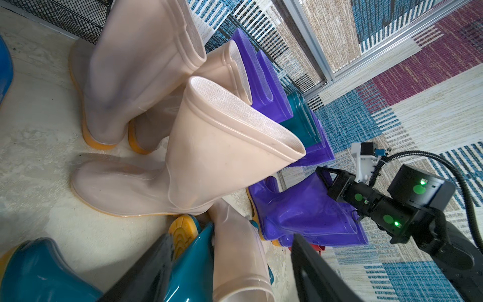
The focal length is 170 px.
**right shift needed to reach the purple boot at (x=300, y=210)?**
yes

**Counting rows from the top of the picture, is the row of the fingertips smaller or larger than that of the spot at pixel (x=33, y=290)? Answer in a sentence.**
The row number is smaller for the fingertips.

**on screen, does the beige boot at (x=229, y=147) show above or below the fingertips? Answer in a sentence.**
The beige boot at (x=229, y=147) appears above the fingertips in the camera image.

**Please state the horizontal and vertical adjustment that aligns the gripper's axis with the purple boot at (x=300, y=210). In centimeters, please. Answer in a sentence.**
It's 18.9 cm to the right and 27.3 cm down in the gripper's frame.

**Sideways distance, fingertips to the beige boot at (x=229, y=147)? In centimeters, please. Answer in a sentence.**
That's 0.5 cm to the left.

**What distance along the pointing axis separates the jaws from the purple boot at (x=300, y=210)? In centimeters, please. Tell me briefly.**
28.3 cm along the approach axis.

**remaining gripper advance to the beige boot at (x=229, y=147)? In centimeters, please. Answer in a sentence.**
I'd say 10.2 cm.

